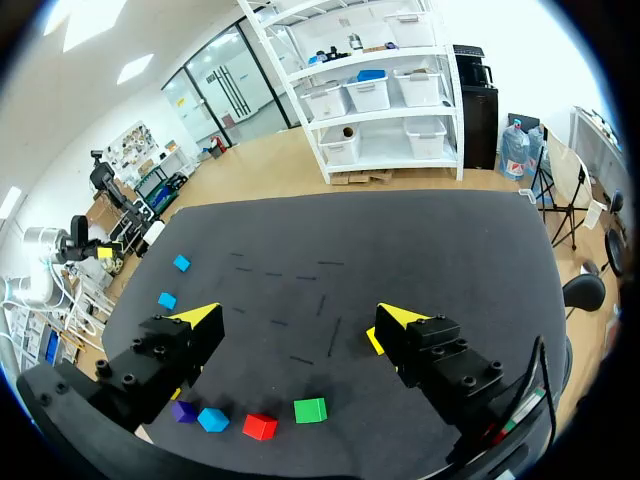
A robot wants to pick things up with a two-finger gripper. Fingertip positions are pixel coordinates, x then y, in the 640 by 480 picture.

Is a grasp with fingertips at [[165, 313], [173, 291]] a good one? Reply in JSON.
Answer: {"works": true}

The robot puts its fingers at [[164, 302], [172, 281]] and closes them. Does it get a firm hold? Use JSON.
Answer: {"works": false, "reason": "misses"}

